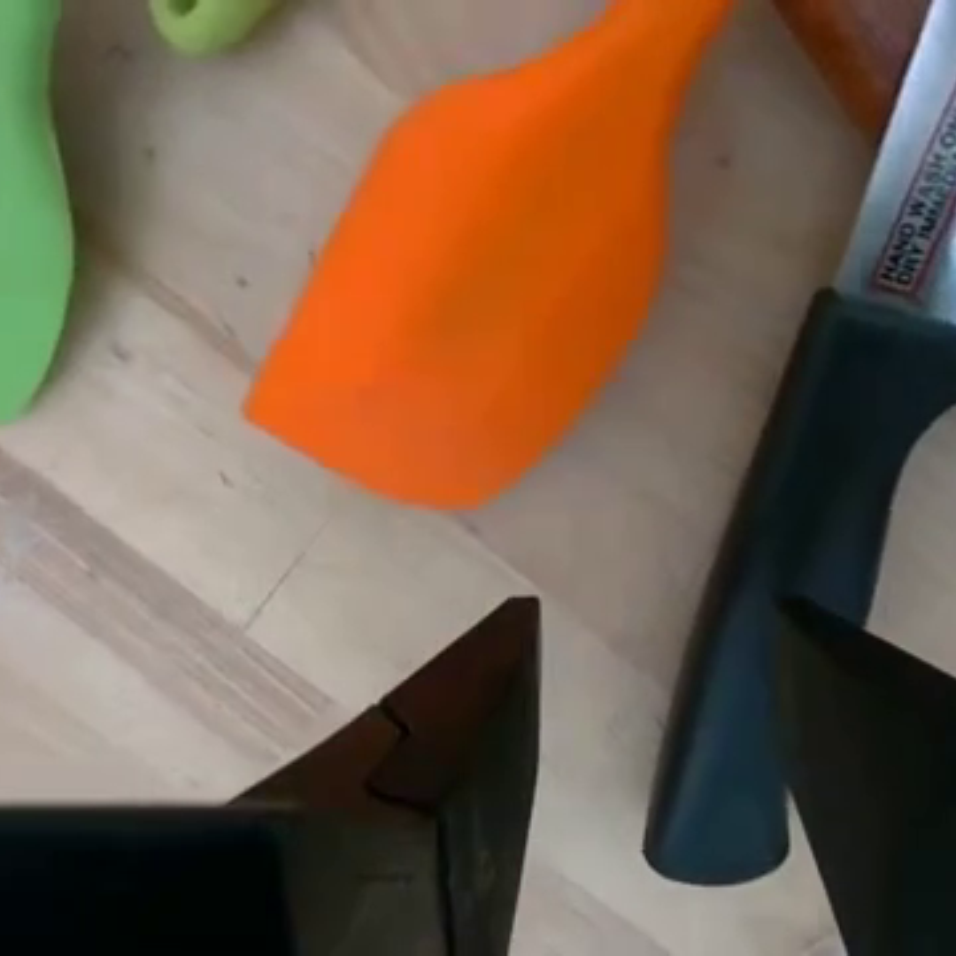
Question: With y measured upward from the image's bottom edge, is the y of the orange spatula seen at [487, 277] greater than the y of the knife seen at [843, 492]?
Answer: yes

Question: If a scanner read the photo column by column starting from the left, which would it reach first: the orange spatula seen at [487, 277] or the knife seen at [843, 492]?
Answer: the orange spatula

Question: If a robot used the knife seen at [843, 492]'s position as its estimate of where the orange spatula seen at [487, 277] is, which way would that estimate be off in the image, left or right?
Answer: right

